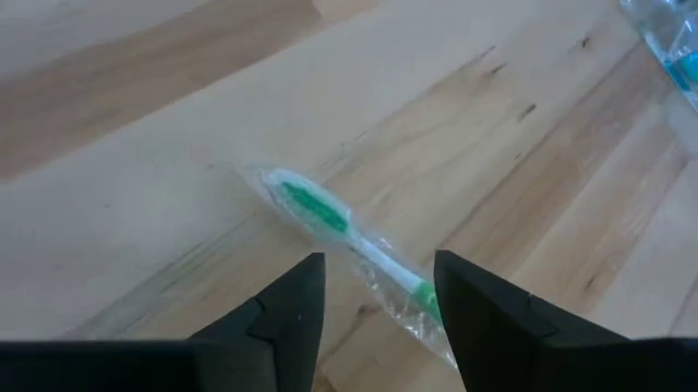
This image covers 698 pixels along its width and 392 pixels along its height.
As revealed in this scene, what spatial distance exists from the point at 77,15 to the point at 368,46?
103 mm

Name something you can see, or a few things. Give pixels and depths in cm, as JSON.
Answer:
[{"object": "green brush", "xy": [327, 218], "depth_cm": 12.5}]

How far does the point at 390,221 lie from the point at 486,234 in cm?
4.7

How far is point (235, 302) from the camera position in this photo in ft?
0.366

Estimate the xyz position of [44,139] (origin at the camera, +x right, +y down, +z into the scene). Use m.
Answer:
(-0.090, -0.017, 0.102)

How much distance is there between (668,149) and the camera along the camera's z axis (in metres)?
0.220

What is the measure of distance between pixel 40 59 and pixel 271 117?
70 mm

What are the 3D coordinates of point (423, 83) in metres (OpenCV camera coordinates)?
(0.033, -0.052, 0.159)

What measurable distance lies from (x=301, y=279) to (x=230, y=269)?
0.135ft

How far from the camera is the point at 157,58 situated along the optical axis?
0.118 meters

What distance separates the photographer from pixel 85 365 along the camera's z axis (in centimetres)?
3.4

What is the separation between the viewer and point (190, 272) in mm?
109

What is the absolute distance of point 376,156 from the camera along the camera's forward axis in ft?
0.465

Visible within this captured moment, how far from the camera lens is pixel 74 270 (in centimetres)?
9.8

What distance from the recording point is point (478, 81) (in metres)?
0.172

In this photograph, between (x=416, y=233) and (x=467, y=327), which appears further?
(x=416, y=233)

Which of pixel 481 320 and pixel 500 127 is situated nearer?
pixel 481 320

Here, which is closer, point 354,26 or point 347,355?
point 347,355
